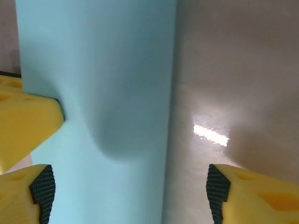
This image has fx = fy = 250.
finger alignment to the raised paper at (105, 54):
left by 11 millimetres; up by 38 millimetres
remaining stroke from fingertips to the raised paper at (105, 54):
30 millimetres
